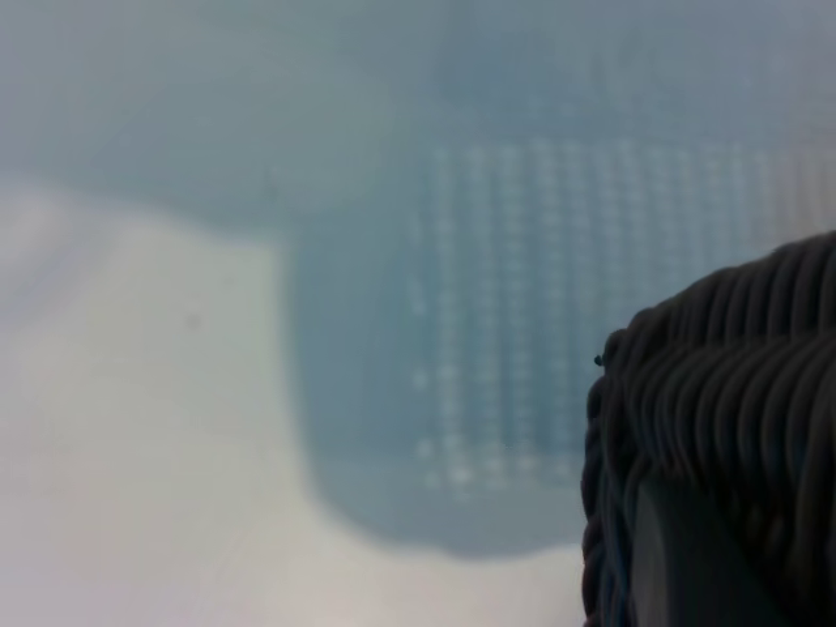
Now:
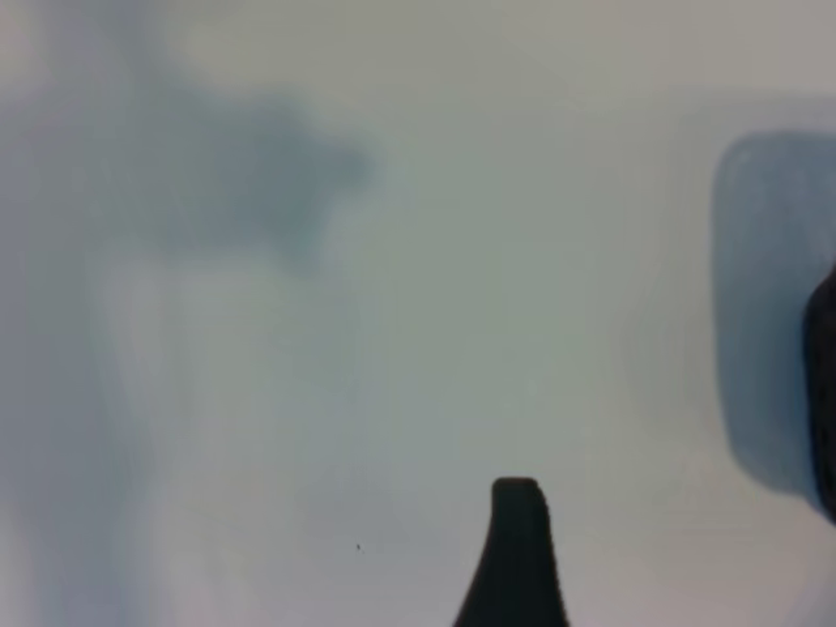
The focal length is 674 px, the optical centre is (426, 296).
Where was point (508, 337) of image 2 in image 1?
[295, 133]
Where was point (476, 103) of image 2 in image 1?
out of view
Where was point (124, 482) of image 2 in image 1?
out of view
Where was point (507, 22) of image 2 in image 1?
out of view
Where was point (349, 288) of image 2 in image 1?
out of view
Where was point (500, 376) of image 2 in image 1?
[265, 200]
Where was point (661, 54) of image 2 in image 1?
out of view
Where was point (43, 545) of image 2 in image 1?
out of view
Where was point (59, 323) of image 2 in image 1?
out of view
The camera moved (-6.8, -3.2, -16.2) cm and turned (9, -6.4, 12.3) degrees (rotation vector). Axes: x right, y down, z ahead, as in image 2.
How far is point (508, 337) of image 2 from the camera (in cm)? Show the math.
Same point in image 1: (295, 133)
Lens distortion: small
Without the rotation = (295, 133) rotated by (-9, 6.4, -12.3) degrees = (354, 265)
Parallax in x = 354 - 508 = -154 px
Pixels from centre = 354 - 426 = -72 px
Depth = (focal length * move right - pixels from centre * move ahead) / parallax = (674 * (-6.8) - (-72) * (-16.2)) / (-154) = (-4583.2 - 1166.4) / (-154) = -5749.6 / (-154) = 37.3 cm
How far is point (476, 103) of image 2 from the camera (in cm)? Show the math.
Same point in image 1: out of view, so can't triangulate
Depth ≈ 38.6 cm
